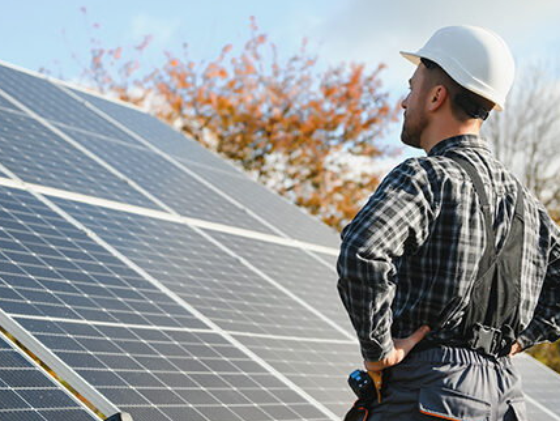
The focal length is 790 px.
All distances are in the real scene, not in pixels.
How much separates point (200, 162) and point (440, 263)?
8214 mm

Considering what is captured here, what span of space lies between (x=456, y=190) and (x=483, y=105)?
53 cm

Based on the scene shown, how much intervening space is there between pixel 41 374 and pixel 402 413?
1888 mm

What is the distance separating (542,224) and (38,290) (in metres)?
3.04

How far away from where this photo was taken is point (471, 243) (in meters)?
3.24

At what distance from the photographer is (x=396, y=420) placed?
317 cm

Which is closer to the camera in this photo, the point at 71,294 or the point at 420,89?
the point at 420,89

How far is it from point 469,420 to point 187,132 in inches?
1086

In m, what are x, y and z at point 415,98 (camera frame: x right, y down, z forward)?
(0.61, -0.50, 3.59)

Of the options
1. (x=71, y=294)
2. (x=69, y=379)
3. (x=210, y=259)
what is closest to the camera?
(x=69, y=379)

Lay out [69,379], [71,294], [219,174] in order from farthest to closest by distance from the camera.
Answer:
[219,174] → [71,294] → [69,379]

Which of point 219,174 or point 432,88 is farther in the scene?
point 219,174

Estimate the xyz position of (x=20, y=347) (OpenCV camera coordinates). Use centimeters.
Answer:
(-144, 75, 430)

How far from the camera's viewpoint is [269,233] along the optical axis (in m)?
9.33

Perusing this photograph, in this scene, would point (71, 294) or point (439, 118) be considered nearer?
point (439, 118)

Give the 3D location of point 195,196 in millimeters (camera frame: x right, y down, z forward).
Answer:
(-969, -157, 8977)

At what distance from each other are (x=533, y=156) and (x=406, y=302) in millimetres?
33120

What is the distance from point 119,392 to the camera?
435 cm

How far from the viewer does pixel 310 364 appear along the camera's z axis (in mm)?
6212

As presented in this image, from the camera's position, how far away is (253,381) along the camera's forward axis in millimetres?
5374

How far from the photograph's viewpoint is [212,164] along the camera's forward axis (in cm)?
1152

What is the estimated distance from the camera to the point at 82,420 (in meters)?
3.83

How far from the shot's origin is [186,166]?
10.4 metres
